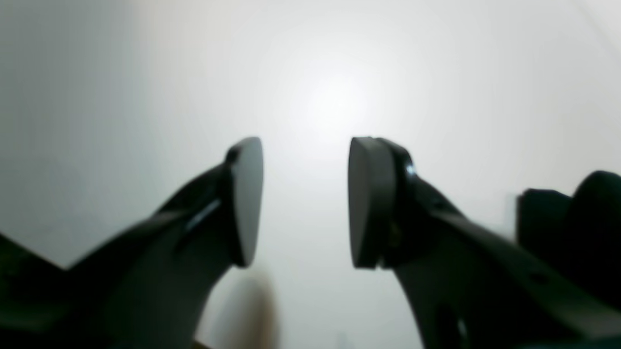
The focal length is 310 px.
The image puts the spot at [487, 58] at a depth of 10.7 in.
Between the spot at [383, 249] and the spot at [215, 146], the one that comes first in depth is the spot at [383, 249].
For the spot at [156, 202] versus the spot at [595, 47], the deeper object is the spot at [595, 47].
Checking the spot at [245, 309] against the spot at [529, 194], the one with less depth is the spot at [245, 309].
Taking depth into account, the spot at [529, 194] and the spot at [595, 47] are 7.3 in apart.
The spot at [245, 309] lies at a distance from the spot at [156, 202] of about 3.5 in.
